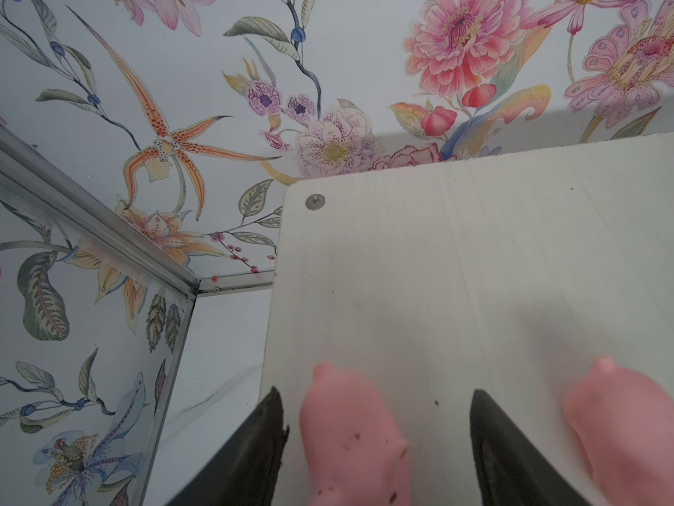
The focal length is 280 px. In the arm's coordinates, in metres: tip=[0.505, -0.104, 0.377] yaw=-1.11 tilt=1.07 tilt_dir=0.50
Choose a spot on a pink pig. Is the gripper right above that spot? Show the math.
Pink pig: pixel (652, 464)
Spot straight below the gripper: (381, 413)
Gap right in the image ≈ 0.074 m
Gap up in the image ≈ -0.015 m
Image right, in the arm's axes = (cos(yaw), sin(yaw)) = (cos(-1.11), sin(-1.11)) = (0.445, -0.896)
Image up, in the arm's axes = (-sin(yaw), cos(yaw)) = (0.896, 0.445)
Move = gap right · image right + gap up · image up = 0.074 · (0.445, -0.896) + (-0.015) · (0.896, 0.445) = (0.019, -0.073) m
New position = tip + move = (0.505, -0.104) + (0.019, -0.073) = (0.524, -0.177) m
Length of the move = √(0.019² + (-0.073)²) = 0.075 m
Lined up (within 0.02 m)? 0.075 ≥ 0.02, so no
